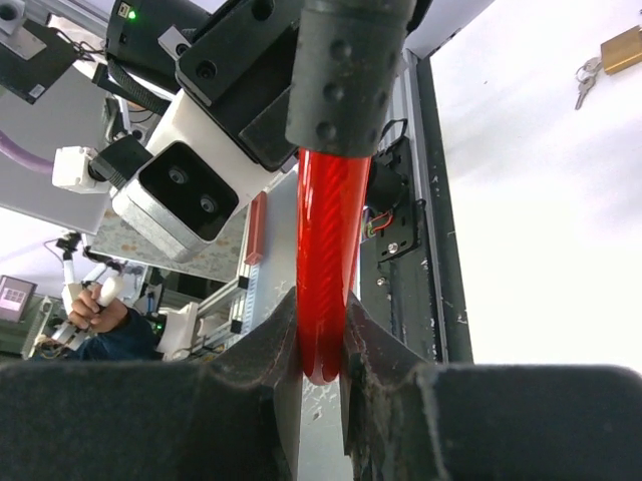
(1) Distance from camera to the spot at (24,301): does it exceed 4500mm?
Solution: nope
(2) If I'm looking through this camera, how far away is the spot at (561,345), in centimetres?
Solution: 33.1cm
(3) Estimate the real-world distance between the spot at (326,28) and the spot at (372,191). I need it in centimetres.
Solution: 48.5cm
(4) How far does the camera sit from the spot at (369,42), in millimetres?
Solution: 61mm
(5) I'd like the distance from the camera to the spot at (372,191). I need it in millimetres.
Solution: 540mm
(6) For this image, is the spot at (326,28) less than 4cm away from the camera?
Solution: nope
